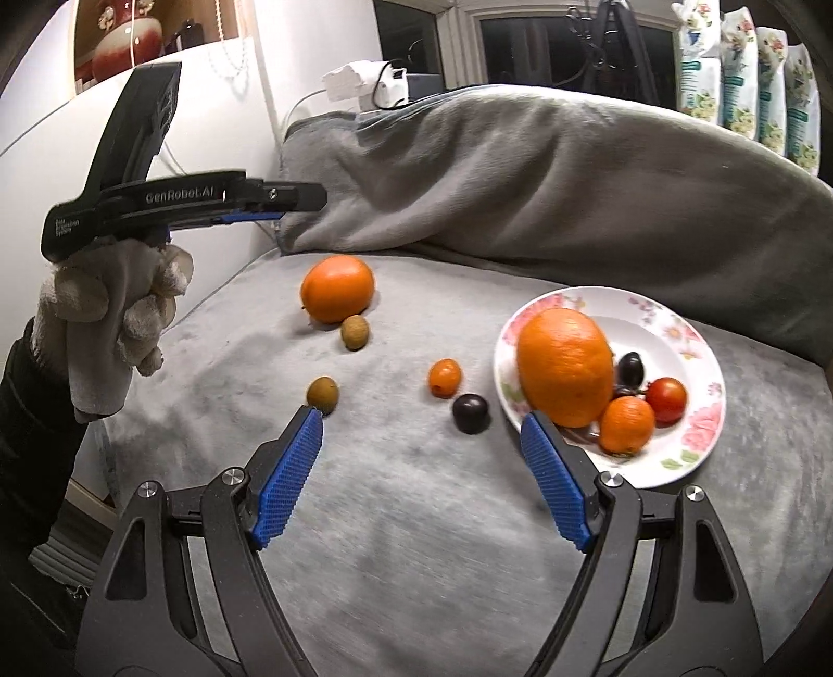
Not the length, the width: how wide is the dark plum? Looks like 24 millimetres.
Could you check which is nearer to the camera, the dark grape or the tomato? The tomato is nearer.
Report the point-to-point distance between the dark grape at column 630, row 367 and the dark plum at column 469, row 412. approx 120 millimetres
